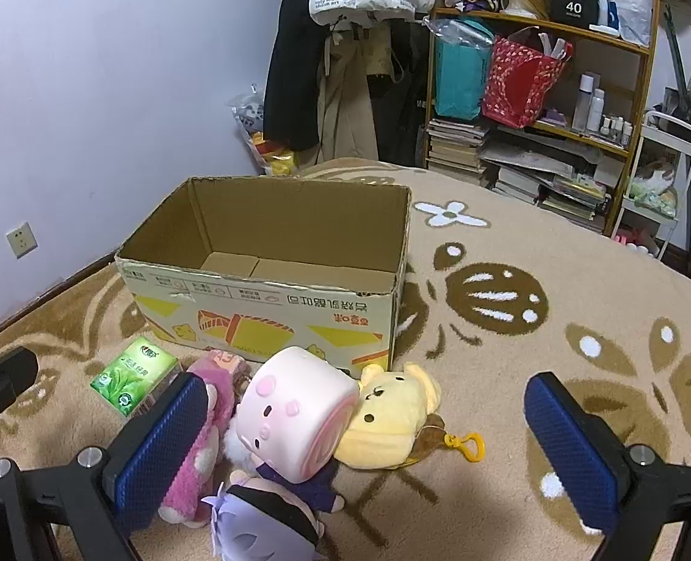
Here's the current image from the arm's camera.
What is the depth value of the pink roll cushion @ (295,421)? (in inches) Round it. The camera is 8 inches from the pink roll cushion @ (295,421).
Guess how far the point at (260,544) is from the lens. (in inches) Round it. Roughly 7 inches.
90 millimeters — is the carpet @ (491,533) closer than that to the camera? no
